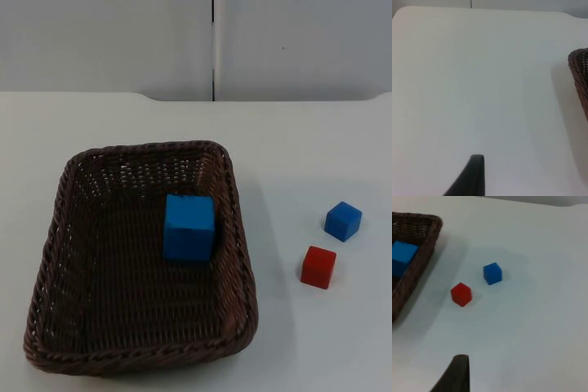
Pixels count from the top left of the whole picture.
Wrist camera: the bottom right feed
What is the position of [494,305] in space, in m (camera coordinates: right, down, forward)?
(0.009, 0.021, 0.501)

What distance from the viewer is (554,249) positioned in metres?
0.602

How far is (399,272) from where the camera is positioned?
530 mm

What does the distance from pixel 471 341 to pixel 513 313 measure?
94mm

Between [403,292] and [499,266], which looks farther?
[499,266]

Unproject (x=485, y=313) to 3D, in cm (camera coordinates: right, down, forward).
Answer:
(-0.7, 3.6, 48.9)

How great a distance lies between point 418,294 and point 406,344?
115 mm

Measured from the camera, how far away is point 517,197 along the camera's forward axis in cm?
77.5

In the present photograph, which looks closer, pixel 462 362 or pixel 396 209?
pixel 462 362

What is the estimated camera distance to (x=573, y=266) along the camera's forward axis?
56.5 cm

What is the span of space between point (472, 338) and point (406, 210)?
471mm

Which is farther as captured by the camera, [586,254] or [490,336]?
[586,254]

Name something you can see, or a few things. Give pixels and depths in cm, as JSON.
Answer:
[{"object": "basket", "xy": [421, 260], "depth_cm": 51.6}, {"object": "large blue block", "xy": [400, 256], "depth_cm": 50.9}, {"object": "red block", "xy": [460, 294], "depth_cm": 48.7}, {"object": "small blue block", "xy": [492, 272], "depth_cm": 52.1}]

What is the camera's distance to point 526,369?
41.2 centimetres

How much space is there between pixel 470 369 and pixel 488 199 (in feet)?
1.718

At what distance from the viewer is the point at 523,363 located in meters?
0.419

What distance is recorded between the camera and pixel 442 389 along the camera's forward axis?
0.272 ft

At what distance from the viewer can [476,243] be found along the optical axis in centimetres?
63.1
